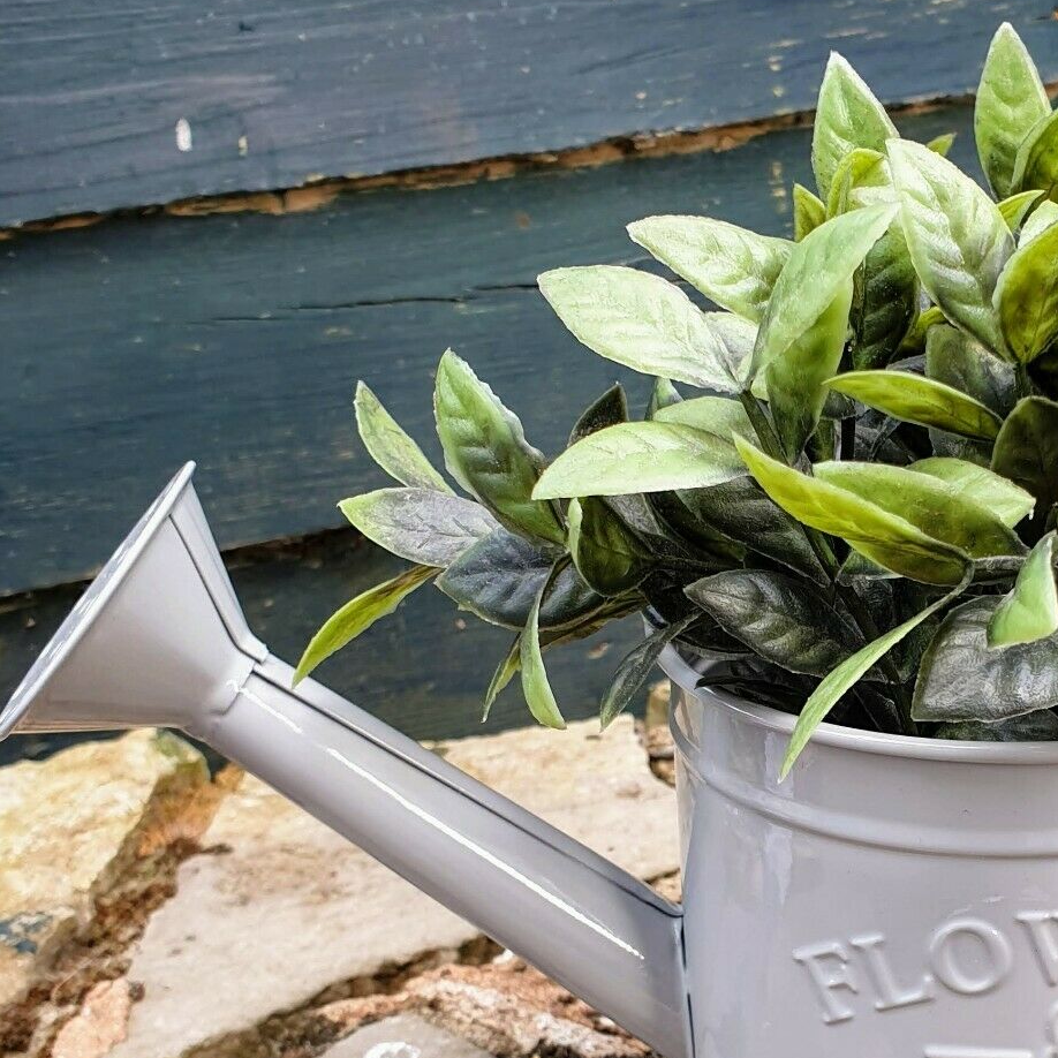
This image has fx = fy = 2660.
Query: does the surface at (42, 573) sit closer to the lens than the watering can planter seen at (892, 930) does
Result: No.
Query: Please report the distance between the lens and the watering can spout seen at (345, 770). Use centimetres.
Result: About 50.0 cm.
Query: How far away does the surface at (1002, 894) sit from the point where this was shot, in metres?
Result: About 0.458 m.
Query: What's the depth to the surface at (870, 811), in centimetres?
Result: About 45.7 cm.
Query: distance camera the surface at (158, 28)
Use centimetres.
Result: About 72.3 cm.
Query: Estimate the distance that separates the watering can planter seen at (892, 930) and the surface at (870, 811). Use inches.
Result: About 0.9 in.
